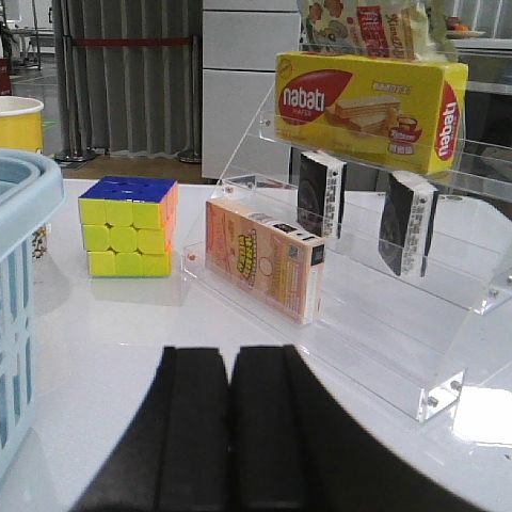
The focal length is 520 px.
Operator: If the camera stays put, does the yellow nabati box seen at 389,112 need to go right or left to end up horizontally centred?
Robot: left
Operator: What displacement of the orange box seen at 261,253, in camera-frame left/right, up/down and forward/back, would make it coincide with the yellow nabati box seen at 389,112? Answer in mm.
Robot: 109 millimetres to the right, then 125 millimetres up, then 47 millimetres back
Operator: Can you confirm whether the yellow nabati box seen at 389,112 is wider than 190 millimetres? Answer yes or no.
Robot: no
